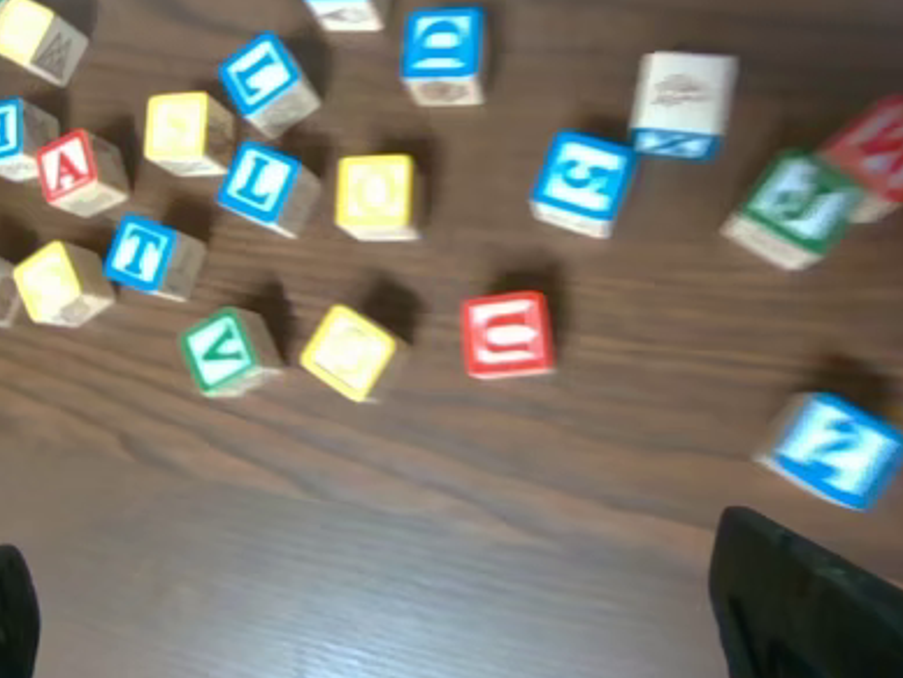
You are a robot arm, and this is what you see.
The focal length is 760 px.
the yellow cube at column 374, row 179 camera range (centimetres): 31.2
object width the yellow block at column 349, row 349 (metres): 0.031
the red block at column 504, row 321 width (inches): 1.3
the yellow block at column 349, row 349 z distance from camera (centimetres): 30.8
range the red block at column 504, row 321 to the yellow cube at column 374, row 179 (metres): 0.080
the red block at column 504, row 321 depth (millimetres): 290
